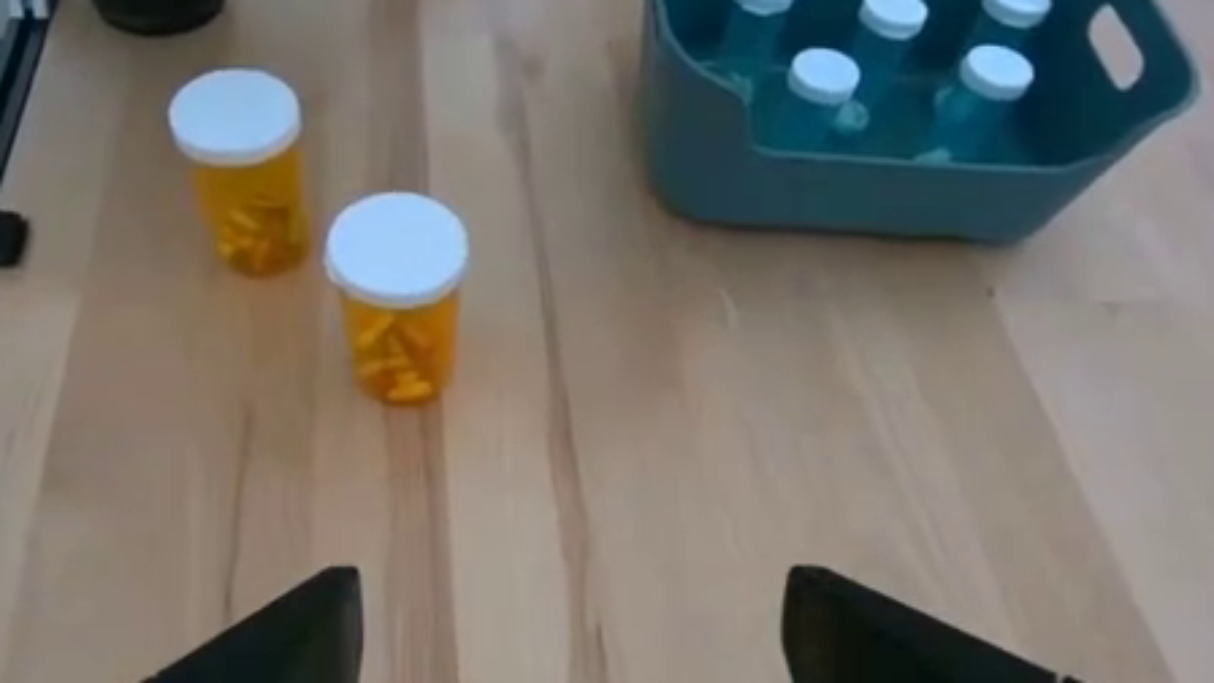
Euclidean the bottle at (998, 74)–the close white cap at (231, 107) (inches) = 11.7
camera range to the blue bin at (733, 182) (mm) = 349
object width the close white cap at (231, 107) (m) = 0.045
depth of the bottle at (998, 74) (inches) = 13.6
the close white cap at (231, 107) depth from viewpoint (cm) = 30.7
